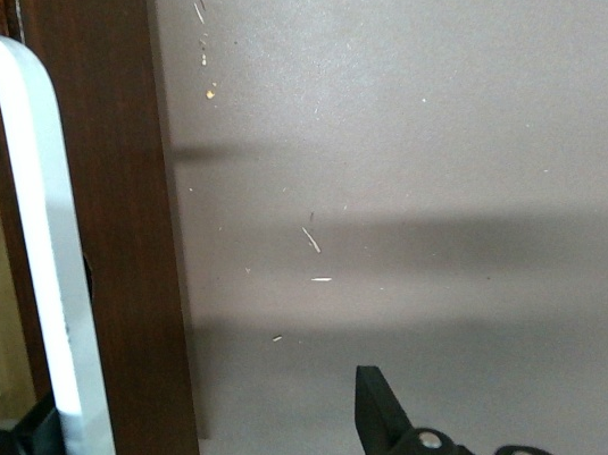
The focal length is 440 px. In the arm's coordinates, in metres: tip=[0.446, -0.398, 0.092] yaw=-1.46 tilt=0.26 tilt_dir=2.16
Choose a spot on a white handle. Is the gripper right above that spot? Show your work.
White handle: pixel (36, 218)
Spot straight below the gripper: (277, 280)
Error right in the image ≈ -0.032 m
Error up in the image ≈ 0.071 m
Image right, in the arm's axes = (cos(yaw), sin(yaw)) = (cos(-1.46), sin(-1.46)) = (0.111, -0.994)
Image up, in the arm's axes = (-sin(yaw), cos(yaw)) = (0.994, 0.111)
Move = error right × image right + error up × image up = -0.032 × (0.111, -0.994) + 0.071 × (0.994, 0.111) = (0.067, 0.040) m
Target = tip + move = (0.446, -0.398) + (0.067, 0.040) = (0.513, -0.358) m
Length of the move = √(0.067² + 0.040²) = 0.078 m
Lined up (within 0.02 m)? 0.078 ≥ 0.02, so no
